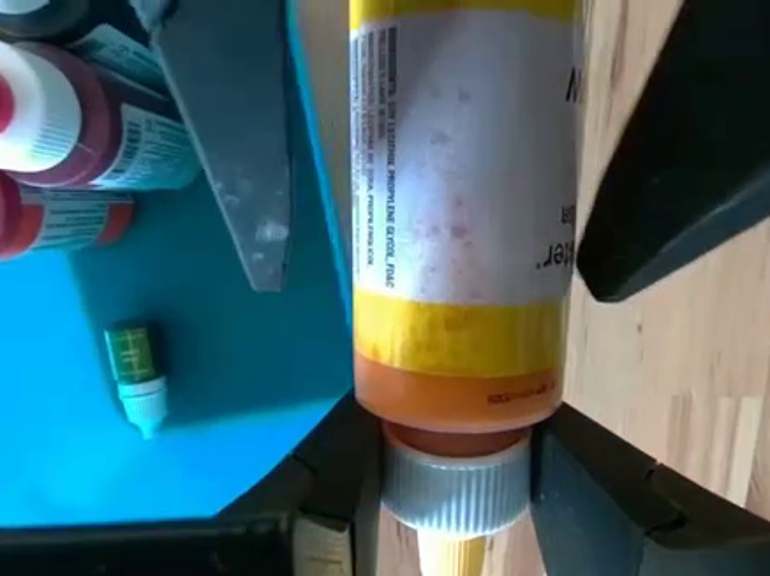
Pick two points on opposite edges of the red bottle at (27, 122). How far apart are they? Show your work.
Actual span ≈ 3.1 cm
Endpoints: (9, 172), (55, 48)
Span in pixels = √((55 - 9)² + (172 - 48)²) = 132 px
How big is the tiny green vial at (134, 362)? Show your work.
Actual span ≈ 4.6 cm
Endpoints: (123, 322), (154, 433)
Span in pixels = √((154 - 123)² + (433 - 322)²) = 115 px
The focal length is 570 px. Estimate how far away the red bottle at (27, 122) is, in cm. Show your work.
Distance from the camera = focal length · actual span / span in pixels = 570 · 3.1 / 132 = 13.4 cm
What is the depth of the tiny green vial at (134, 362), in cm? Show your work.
Distance from the camera = focal length · actual span / span in pixels = 570 · 4.6 / 115 = 22.8 cm
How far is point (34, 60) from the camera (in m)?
0.124
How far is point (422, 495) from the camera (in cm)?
8.8
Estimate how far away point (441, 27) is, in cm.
7.1
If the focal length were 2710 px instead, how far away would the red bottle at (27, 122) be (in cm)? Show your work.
Distance from the camera = focal length · actual span / span in pixels = 2710 · 3.1 / 132 = 63.6 cm
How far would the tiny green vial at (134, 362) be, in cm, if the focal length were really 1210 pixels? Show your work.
Distance from the camera = focal length · actual span / span in pixels = 1210 · 4.6 / 115 = 48.4 cm
